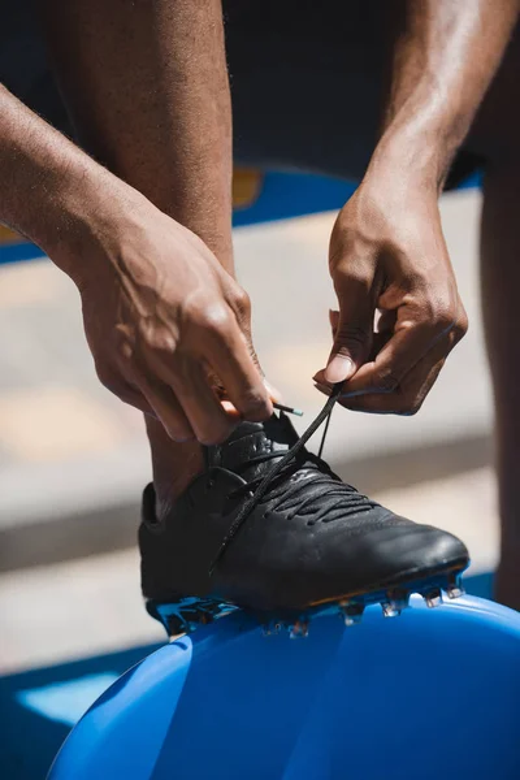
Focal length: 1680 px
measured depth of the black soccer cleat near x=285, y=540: 1.4 metres
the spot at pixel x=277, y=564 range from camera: 1.4 metres
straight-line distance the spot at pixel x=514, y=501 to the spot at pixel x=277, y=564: 0.5 metres
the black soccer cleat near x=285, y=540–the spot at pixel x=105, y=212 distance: 0.3 metres
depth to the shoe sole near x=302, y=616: 1.4 metres
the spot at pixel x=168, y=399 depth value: 1.3 metres
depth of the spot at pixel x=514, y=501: 1.8 metres
